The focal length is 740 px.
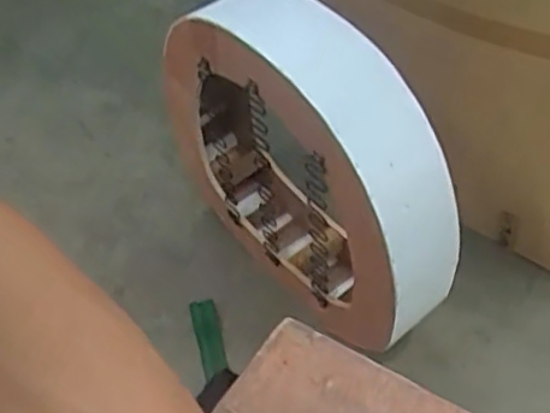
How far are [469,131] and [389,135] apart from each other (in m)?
0.45

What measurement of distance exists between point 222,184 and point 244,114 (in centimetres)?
17.1

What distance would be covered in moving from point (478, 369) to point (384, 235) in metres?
0.55

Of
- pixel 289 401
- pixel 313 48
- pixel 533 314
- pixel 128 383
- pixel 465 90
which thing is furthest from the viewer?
pixel 533 314

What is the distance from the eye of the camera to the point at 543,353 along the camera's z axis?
1.53 m

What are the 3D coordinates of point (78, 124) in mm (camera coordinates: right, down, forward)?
(-534, -223, 2015)

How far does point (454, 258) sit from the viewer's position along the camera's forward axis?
45.00 inches

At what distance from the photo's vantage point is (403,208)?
1.08 metres

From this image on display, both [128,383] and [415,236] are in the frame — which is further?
[415,236]

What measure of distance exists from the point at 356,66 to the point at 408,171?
0.17 meters

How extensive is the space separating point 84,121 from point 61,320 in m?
1.74

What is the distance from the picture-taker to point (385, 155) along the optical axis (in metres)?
1.06

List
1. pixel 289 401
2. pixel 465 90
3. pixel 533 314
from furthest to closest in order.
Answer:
pixel 533 314 → pixel 465 90 → pixel 289 401

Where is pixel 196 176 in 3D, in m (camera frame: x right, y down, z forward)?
(-0.173, -0.067, 1.627)

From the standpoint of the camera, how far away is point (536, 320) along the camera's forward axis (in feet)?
5.06

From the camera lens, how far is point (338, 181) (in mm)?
1120

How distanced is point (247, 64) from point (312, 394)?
62.6cm

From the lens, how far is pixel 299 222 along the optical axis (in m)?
1.67

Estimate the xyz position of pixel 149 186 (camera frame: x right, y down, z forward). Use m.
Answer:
(-0.324, -0.053, 1.916)

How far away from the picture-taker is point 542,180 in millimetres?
1458

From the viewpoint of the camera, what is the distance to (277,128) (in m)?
1.18

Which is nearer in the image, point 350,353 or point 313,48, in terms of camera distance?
point 350,353

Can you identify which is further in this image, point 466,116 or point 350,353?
point 466,116
